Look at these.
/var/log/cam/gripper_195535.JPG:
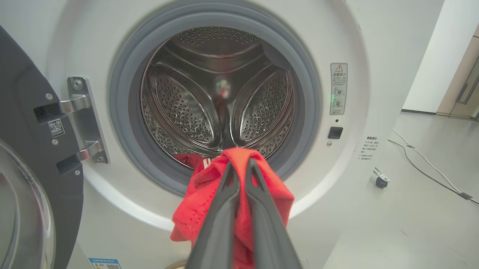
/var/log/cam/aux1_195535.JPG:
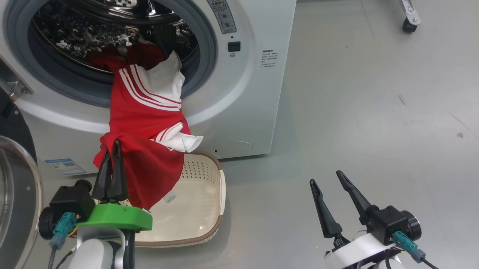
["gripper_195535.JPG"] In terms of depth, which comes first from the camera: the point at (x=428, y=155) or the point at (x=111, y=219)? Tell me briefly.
The point at (x=111, y=219), by the look of it.
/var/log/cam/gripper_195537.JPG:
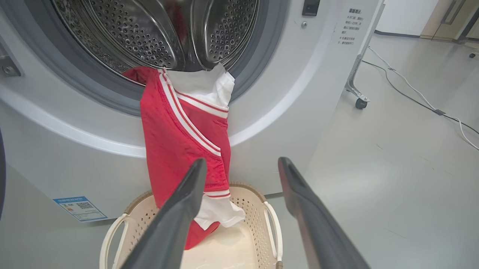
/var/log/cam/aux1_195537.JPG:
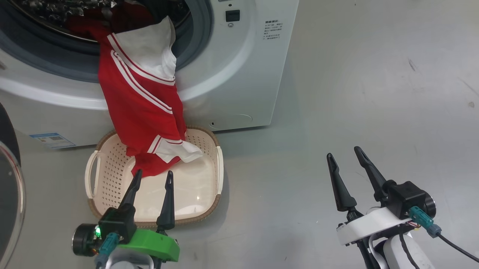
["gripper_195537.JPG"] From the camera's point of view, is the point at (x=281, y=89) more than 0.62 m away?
No.
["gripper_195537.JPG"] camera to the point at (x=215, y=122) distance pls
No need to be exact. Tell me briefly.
0.24 m, roughly.
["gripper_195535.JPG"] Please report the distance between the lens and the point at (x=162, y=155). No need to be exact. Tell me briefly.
Close to 0.33 m.
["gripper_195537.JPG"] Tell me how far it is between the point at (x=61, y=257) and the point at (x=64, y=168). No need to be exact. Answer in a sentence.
It comes to 0.25 m.
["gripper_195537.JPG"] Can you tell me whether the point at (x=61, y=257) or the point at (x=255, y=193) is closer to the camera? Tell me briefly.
Going with the point at (x=255, y=193).
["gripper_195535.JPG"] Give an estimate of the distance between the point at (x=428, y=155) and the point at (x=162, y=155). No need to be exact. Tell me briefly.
Roughly 1.78 m.
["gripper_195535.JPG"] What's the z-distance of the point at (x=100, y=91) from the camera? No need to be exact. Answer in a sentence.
Its depth is about 0.23 m.
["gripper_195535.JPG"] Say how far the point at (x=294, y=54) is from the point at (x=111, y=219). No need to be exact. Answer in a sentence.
That's roughly 0.39 m.
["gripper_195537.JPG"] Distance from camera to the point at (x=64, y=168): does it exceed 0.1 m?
Yes.
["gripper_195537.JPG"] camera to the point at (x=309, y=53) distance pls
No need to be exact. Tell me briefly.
About 0.25 m.
